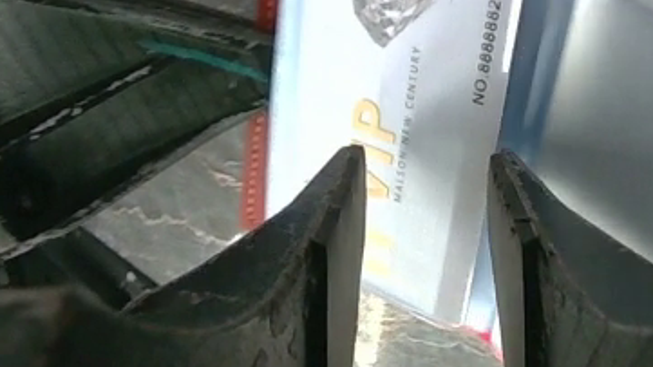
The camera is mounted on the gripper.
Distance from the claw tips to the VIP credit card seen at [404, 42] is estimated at 2.7 centimeters.
